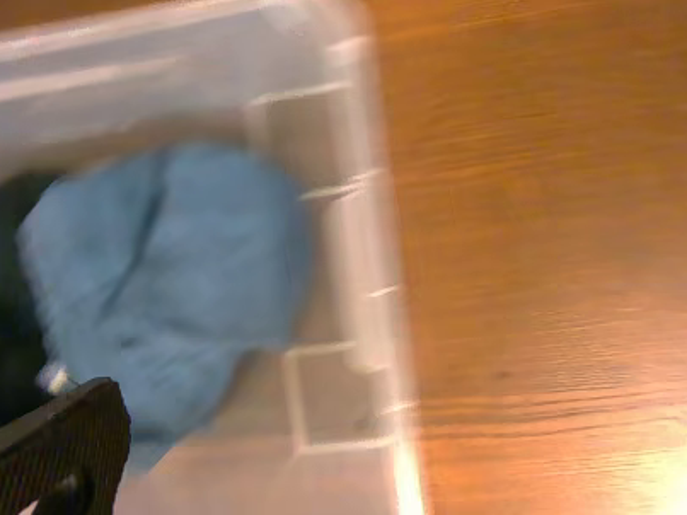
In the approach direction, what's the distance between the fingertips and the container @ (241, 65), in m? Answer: Approximately 0.313 m.
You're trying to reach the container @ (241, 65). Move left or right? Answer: Left.
